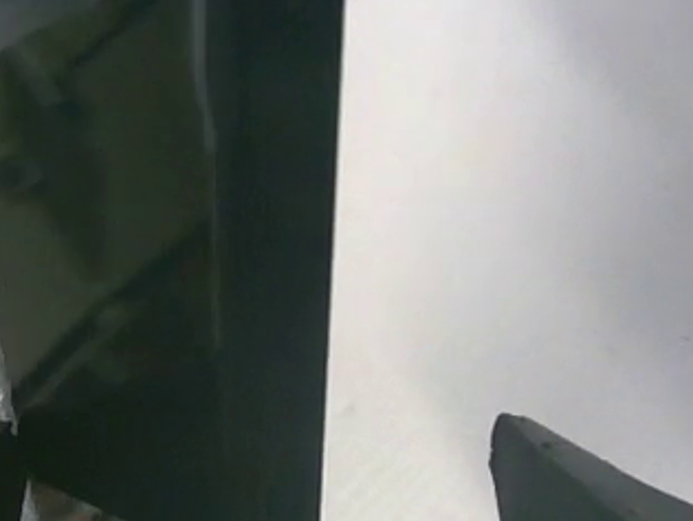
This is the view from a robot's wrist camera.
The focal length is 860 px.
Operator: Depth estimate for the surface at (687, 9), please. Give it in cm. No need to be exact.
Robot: Approximately 25 cm
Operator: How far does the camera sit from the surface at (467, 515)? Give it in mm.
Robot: Approximately 278 mm
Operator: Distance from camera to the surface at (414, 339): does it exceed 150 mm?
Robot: Yes
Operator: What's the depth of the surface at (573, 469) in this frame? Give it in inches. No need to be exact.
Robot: Approximately 5 in
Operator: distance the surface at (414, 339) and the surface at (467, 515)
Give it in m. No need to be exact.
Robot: Approximately 0.06 m
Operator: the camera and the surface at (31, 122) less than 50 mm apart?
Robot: No
